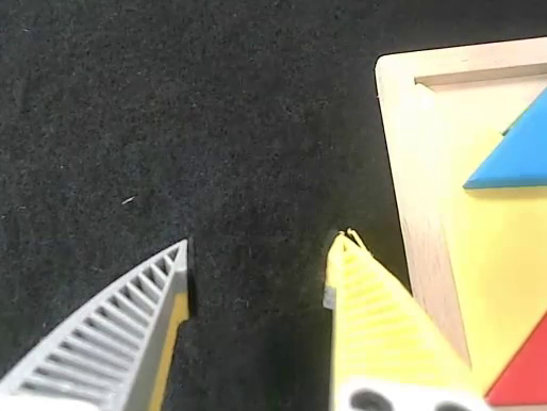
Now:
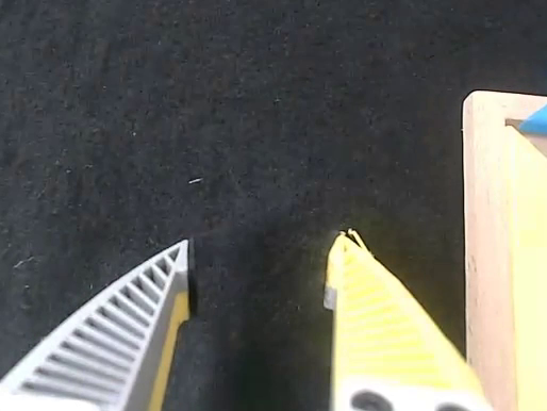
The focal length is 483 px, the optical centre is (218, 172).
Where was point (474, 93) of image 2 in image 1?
[382, 58]
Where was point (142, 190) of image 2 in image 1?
[77, 220]
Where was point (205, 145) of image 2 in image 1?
[132, 163]
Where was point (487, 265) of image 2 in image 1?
[422, 225]
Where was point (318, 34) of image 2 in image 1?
[225, 33]
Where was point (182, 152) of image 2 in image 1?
[111, 175]
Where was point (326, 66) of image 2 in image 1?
[237, 62]
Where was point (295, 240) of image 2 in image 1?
[232, 238]
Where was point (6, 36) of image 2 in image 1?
out of view
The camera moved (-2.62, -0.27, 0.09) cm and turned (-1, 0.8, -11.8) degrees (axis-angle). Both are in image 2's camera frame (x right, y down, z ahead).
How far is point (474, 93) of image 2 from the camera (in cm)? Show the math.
Match in image 1: (382, 58)
Lens distortion: small
With the camera's turn undone = (382, 58) rotated by (1, -0.8, 11.8) degrees = (396, 85)
Disparity in x = 396 - 474 = -78 px
Pixels from centre = 396 - 218 = 178 px
Depth = (focal length · move right - pixels from centre · move ahead) / disparity = (483 · (-2.62) - 178 · 0.09) / (-78) = (-1265.46 - 16.02) / (-78) = -1281.48 / (-78) = 16.4 cm
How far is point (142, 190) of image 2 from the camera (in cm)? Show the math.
Match in image 1: (77, 220)
Lens distortion: small
With the camera's turn undone = (77, 220) rotated by (1, -0.8, 11.8) degrees = (64, 181)
Disparity in x = 64 - 142 = -78 px
Pixels from centre = 64 - 218 = -154 px
Depth = (focal length · move right - pixels from centre · move ahead) / disparity = (483 · (-2.62) - (-154) · 0.09) / (-78) = (-1265.46 - (-13.86)) / (-78) = -1251.6 / (-78) = 16.0 cm
